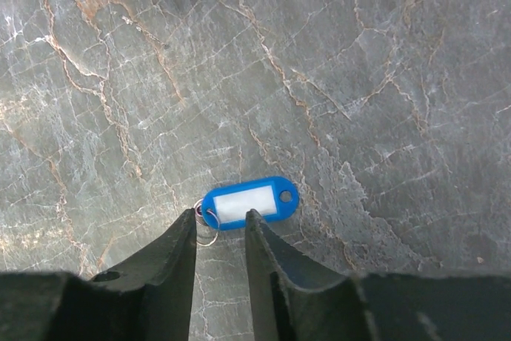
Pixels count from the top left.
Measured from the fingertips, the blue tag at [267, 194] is 2.6 cm away.
